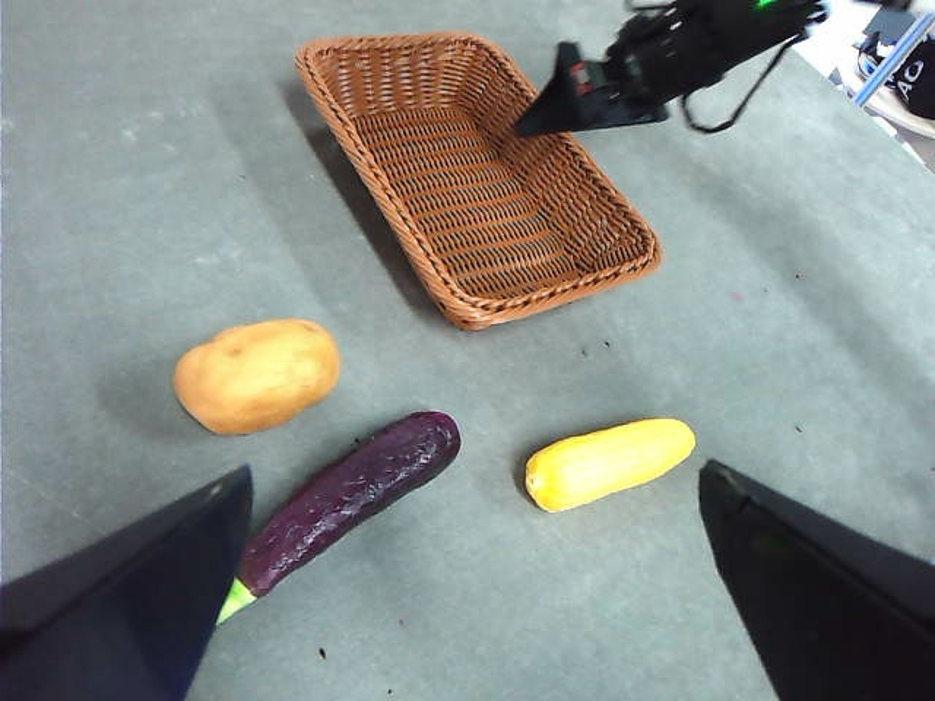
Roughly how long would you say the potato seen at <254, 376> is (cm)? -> 9.0 centimeters
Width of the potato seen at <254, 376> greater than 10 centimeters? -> no
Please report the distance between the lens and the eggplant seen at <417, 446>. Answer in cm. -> 38.0 centimeters
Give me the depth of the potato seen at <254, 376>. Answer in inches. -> 14.2 inches
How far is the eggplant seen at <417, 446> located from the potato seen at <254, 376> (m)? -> 0.097 meters
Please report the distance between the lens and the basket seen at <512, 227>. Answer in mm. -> 561 millimeters
